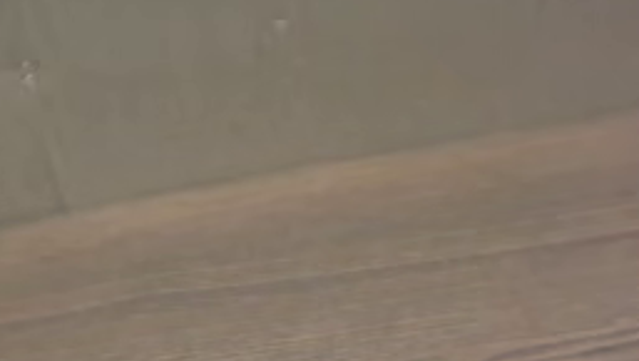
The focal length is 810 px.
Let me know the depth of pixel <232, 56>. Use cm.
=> 60.0 centimetres
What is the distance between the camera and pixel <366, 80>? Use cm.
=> 61.7 centimetres
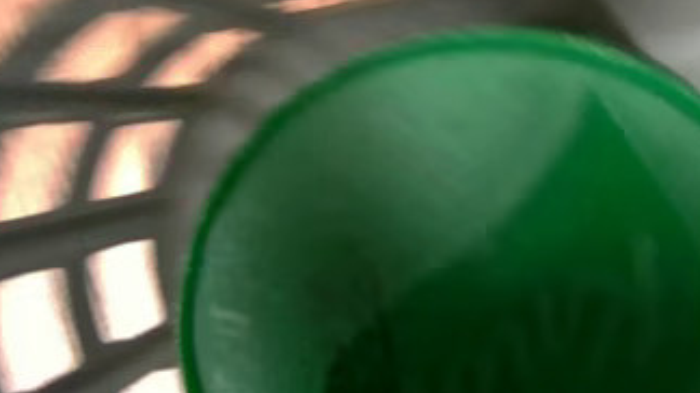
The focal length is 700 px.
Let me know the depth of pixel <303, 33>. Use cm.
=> 14.3 centimetres
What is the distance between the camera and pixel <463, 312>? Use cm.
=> 6.4 centimetres
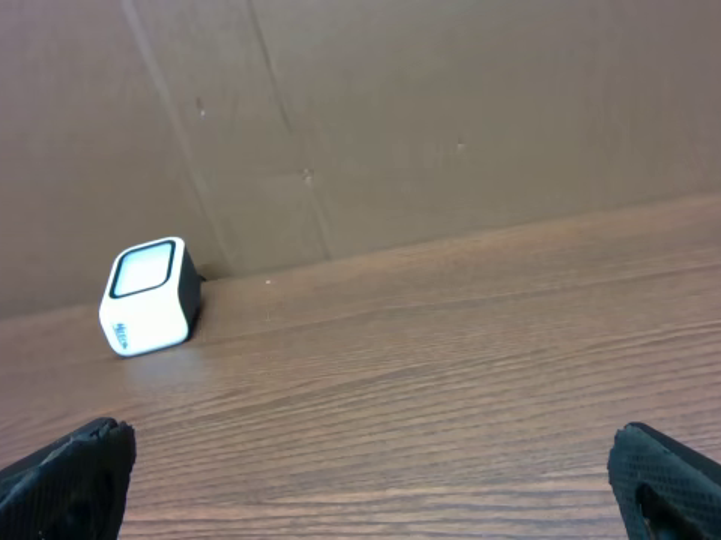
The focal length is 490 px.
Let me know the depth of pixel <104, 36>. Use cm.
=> 57.5 centimetres
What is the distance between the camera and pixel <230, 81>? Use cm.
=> 57.8 centimetres
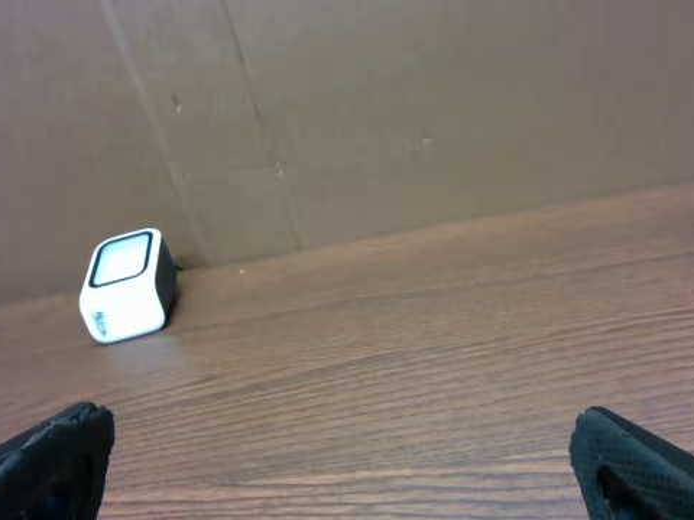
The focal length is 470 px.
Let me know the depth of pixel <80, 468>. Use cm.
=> 8.5 centimetres
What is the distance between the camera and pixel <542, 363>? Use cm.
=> 35.4 centimetres
